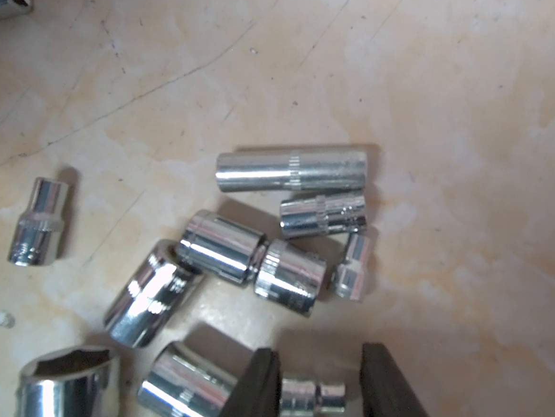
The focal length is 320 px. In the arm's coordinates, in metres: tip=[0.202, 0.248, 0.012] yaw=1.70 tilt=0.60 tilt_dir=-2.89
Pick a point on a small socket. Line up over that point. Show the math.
Small socket: at (314, 394)
Where the gripper would land: (319, 363)
Error right in the image ≈ -0.001 m
Error up in the image ≈ -0.007 m
Image right, in the arm's axes = (cos(yaw), sin(yaw)) = (cos(1.70), sin(1.70)) = (-0.129, 0.992)
Image up, in the arm's axes = (-sin(yaw), cos(yaw)) = (-0.992, -0.129)
Move = error right * image right + error up * image up = -0.001 * (-0.129, 0.992) + (-0.007) * (-0.992, -0.129) = (0.007, 0.000) m
New position = tip + move = (0.202, 0.248) + (0.007, 0.000) = (0.209, 0.248) m
Distance to move = sqrt(0.007^2 + 0.000^2) = 0.007 m
Lined up before the move (within 0.02 m)? 0.007 < 0.02, so yes
